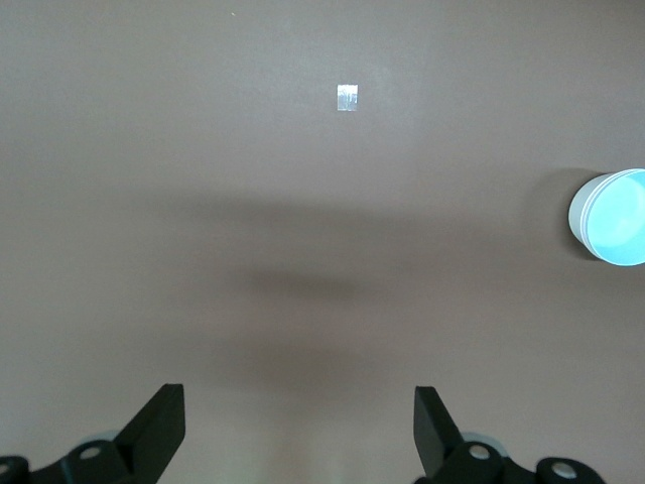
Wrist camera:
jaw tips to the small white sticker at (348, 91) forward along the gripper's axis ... 33.0 centimeters
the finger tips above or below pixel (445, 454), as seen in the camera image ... Above
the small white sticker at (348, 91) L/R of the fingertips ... Right
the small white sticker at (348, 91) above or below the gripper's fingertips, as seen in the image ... Above
